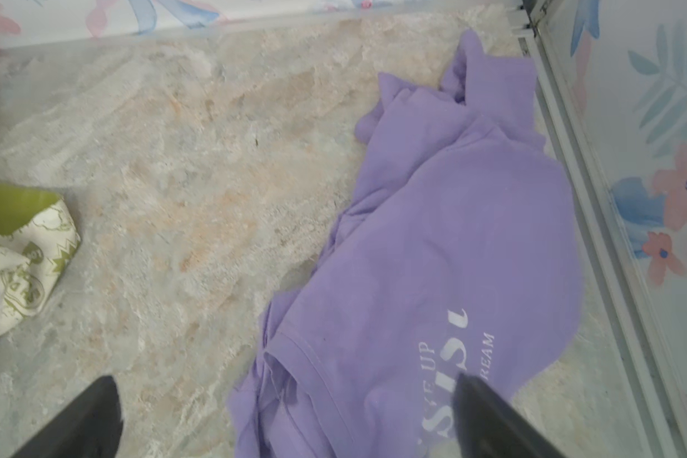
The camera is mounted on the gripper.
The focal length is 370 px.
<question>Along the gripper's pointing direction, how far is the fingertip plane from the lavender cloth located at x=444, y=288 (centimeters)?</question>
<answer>Roughly 18.2 cm ahead of the tips.</answer>
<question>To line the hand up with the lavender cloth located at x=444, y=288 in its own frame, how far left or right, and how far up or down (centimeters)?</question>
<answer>Move the gripper 13.5 cm right and 13.0 cm down.</answer>
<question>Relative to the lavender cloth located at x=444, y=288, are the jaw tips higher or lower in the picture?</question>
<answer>The jaw tips are lower in the picture.</answer>
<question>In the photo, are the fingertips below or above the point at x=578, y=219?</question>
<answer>In the photo, the fingertips are below the point at x=578, y=219.</answer>
